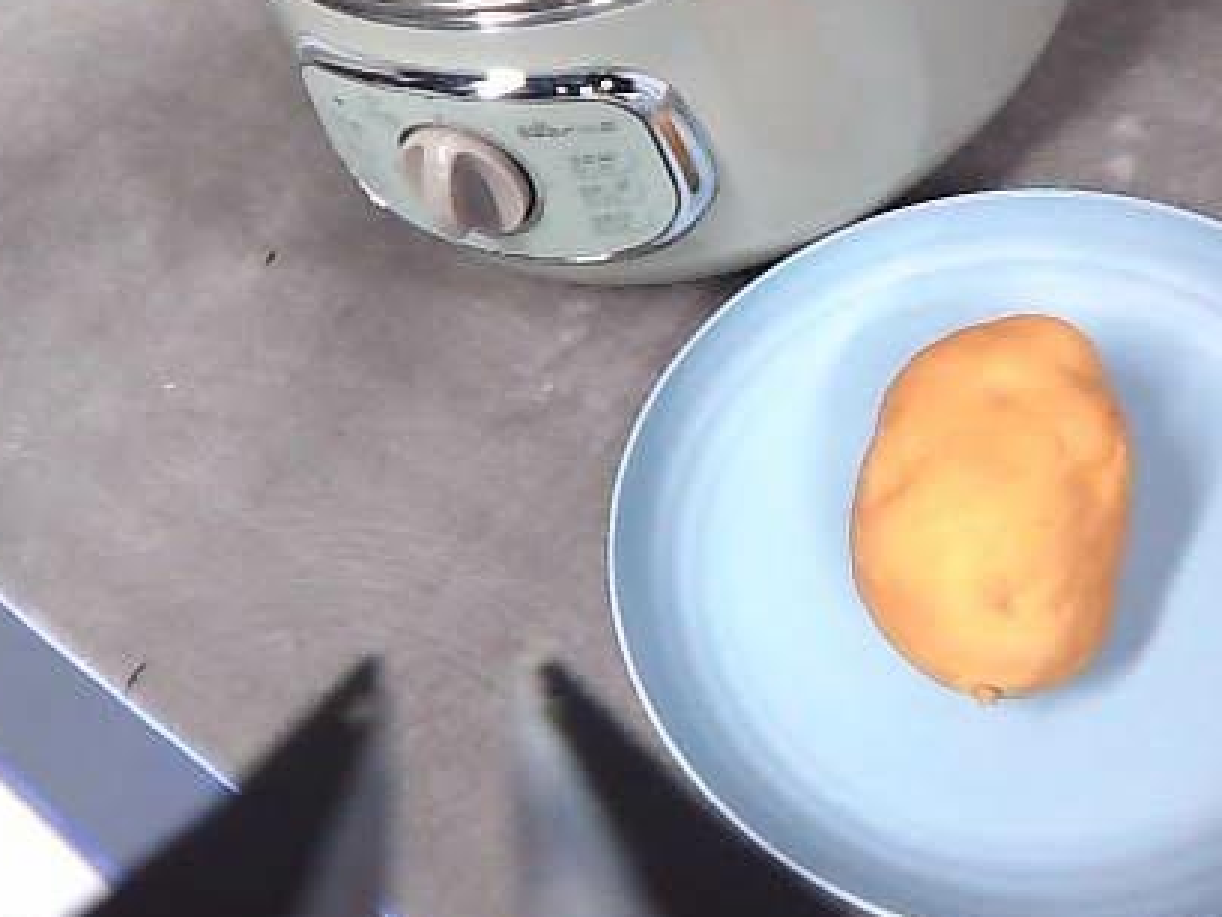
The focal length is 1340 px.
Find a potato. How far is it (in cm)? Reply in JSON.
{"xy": [993, 482], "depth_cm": 30.4}
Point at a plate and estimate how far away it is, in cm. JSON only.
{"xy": [1133, 807], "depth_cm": 31.5}
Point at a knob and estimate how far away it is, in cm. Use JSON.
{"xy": [470, 180], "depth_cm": 36.1}
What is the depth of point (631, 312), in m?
0.431
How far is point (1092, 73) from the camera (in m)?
0.410
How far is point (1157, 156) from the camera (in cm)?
39.1
